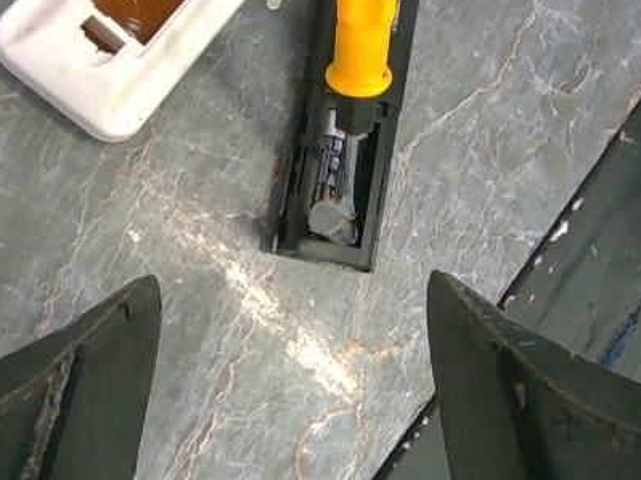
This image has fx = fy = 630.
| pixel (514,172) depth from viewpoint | 271 millimeters |
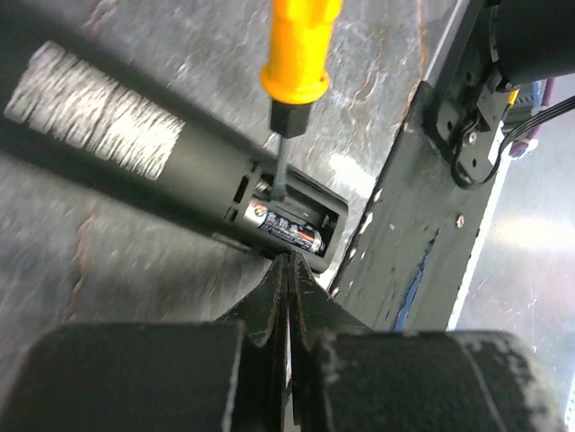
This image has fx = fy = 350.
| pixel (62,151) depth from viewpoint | 95 millimeters |
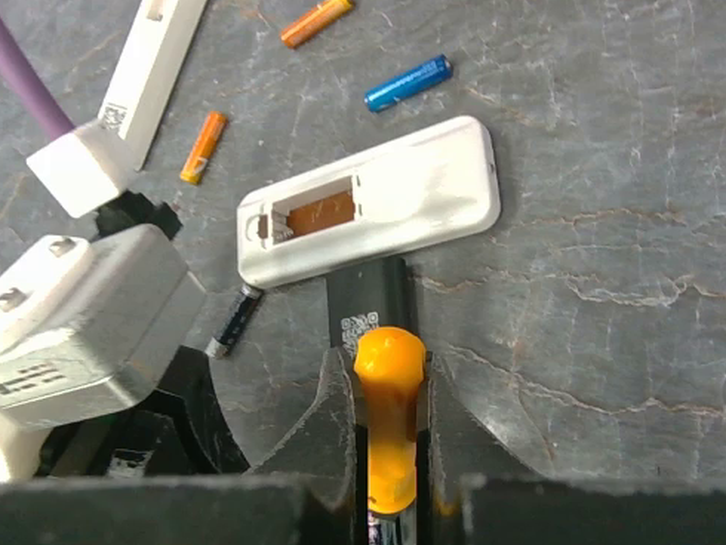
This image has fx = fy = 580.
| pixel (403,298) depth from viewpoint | 239 millimeters |
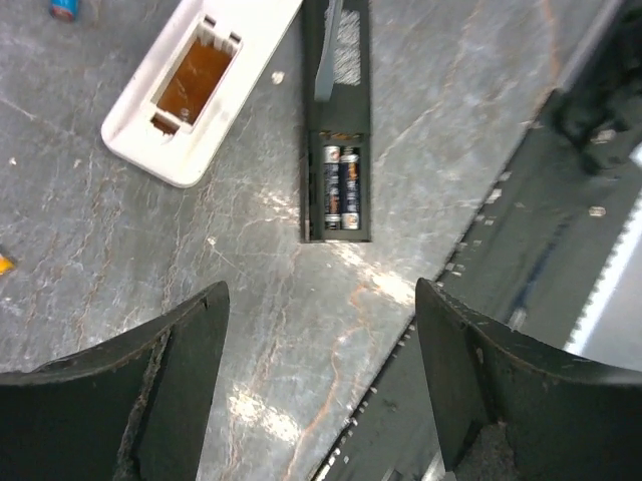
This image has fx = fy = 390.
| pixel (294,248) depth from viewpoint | 221 millimeters |
